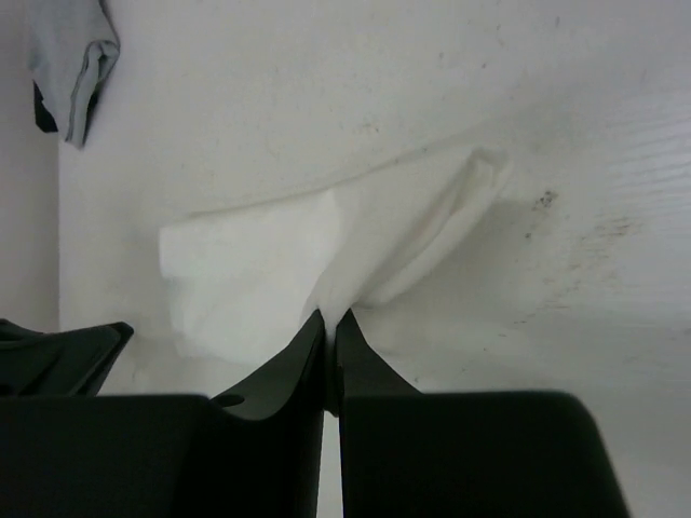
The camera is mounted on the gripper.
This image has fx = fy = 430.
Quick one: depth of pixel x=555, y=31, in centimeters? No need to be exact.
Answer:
Roughly 19cm.
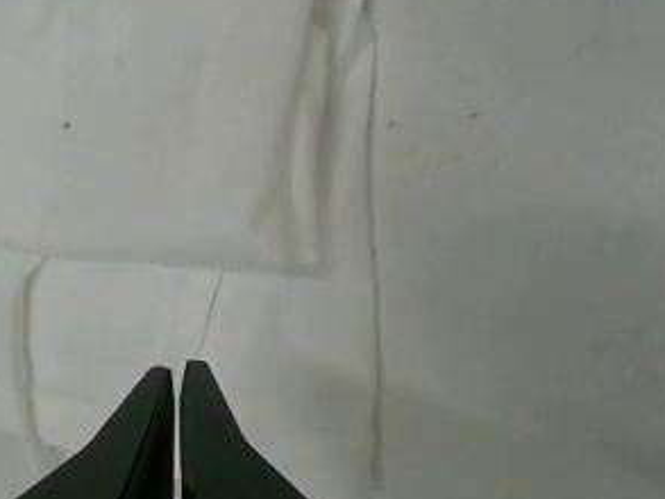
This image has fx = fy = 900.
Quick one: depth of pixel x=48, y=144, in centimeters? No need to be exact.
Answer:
Roughly 25cm.
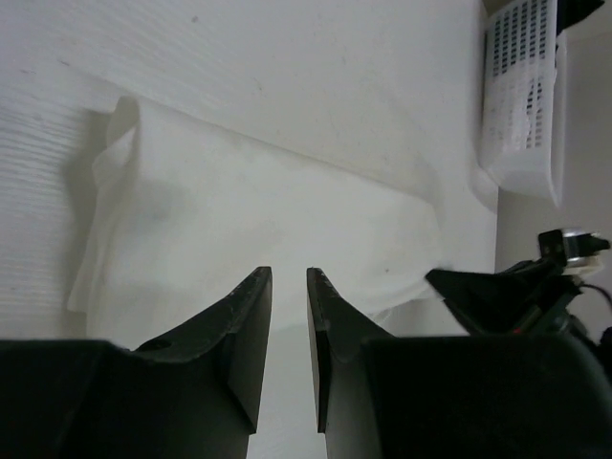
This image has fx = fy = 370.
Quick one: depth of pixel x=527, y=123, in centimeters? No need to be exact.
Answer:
Roughly 57cm.
